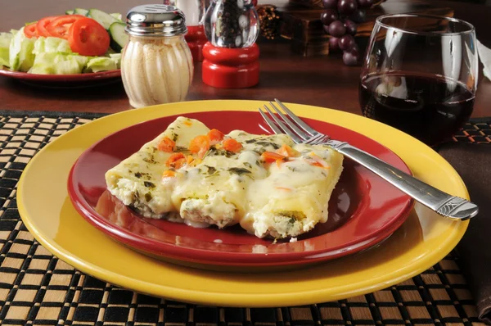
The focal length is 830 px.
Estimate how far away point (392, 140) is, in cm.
64.7
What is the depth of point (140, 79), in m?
0.798
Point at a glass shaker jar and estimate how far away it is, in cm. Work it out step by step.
Position in the image: (156, 56)
Opposite edges: (155, 104), (156, 4)
Apparent span = √((156 − 155)² + (104 − 4)²) = 100 px
True span ≈ 9.5 cm
Distance = focal length × true span / apparent span = 830 × 9.5 / 100 = 78.8 cm
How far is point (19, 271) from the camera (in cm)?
53.1
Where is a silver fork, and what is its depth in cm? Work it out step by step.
Position in the image: (371, 164)
Opposite edges: (259, 108), (472, 216)
Apparent span = √((472 − 259)² + (216 − 108)²) = 239 px
True span ≈ 15.8 cm
Distance = focal length × true span / apparent span = 830 × 15.8 / 239 = 54.9 cm
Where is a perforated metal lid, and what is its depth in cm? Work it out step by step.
Position in the image: (155, 20)
Opposite edges: (126, 20), (185, 21)
Apparent span = √((185 − 126)² + (21 − 20)²) = 59 px
True span ≈ 5.5 cm
Distance = focal length × true span / apparent span = 830 × 5.5 / 59 = 77.4 cm
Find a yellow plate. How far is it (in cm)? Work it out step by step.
Position in the image: (236, 287)
Opposite edges: (20, 212), (462, 232)
Apparent span = √((462 − 20)² + (232 − 212)²) = 442 px
True span ≈ 26.4 cm
Distance = focal length × true span / apparent span = 830 × 26.4 / 442 = 49.6 cm
